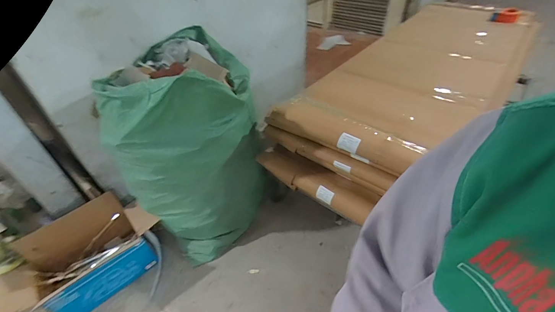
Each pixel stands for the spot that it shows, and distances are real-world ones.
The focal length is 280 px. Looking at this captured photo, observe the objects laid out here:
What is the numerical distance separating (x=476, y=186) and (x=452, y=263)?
5.8 centimetres

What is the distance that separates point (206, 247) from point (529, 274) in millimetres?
1487

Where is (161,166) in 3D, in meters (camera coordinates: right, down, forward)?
(-0.469, 0.042, 1.141)

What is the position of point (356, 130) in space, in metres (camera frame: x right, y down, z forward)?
(0.300, -0.095, 1.072)

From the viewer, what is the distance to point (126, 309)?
1.366 metres

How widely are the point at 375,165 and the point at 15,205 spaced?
220.4 cm

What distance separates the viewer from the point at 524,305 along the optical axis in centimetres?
16.3

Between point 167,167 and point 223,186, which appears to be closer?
point 167,167

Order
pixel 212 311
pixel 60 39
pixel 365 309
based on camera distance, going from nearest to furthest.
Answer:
pixel 365 309, pixel 60 39, pixel 212 311

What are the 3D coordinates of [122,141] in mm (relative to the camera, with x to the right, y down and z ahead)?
(-558, -51, 1016)

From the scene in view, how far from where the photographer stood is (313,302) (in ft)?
4.424

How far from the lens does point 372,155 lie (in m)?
1.051

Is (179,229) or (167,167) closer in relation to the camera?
(167,167)

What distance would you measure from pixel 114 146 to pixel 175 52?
50.0 centimetres

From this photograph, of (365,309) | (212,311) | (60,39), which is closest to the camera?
(365,309)

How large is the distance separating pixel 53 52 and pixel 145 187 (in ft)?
2.100

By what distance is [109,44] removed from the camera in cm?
120.8

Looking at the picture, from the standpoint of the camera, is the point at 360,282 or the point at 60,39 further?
the point at 60,39

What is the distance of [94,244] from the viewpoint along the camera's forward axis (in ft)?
4.728

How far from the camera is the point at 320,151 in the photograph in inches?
47.65

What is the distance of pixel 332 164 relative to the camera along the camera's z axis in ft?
4.005

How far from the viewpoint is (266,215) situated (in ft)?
5.301

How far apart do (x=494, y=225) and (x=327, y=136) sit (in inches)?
38.17
